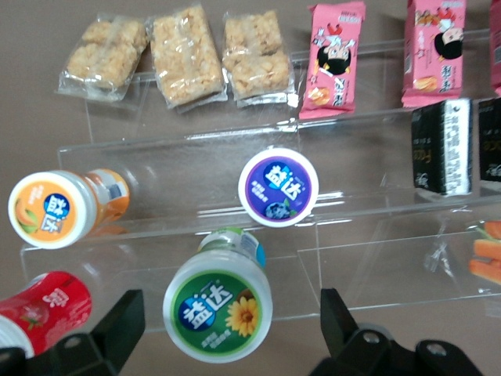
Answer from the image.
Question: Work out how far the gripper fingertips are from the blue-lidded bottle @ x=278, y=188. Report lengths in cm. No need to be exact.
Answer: Approx. 8 centimetres.

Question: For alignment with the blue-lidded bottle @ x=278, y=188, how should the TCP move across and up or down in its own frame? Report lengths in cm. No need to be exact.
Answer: Right: 3 centimetres, up: 5 centimetres.

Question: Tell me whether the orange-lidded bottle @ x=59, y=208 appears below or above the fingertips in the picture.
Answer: Above.

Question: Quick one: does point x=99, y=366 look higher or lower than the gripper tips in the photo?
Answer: Lower.

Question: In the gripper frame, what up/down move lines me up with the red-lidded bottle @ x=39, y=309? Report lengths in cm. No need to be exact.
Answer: Down: 3 centimetres.

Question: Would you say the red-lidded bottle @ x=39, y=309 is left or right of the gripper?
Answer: Left.

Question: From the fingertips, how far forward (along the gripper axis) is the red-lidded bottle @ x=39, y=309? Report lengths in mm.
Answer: Approx. 30 millimetres.

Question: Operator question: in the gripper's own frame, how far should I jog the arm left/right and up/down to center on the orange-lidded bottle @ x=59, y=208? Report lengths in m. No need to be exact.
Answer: Left: 0.13 metres, up: 0.03 metres.

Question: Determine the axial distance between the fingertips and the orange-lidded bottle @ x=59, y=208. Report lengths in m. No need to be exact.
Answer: Approx. 0.06 metres.

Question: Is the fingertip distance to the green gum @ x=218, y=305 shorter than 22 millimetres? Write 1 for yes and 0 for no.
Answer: 1

